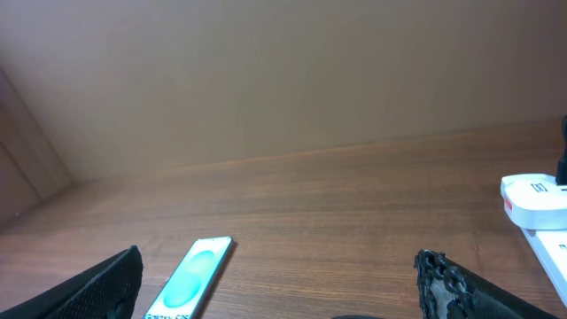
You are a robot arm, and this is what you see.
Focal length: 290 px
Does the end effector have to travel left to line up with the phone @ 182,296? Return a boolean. True
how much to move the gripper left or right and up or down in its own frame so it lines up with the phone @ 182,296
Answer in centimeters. left: 12.1 and down: 22.6
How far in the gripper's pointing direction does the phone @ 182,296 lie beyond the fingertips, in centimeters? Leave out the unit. 17.4
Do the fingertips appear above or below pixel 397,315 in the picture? Above
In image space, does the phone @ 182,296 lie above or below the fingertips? Below
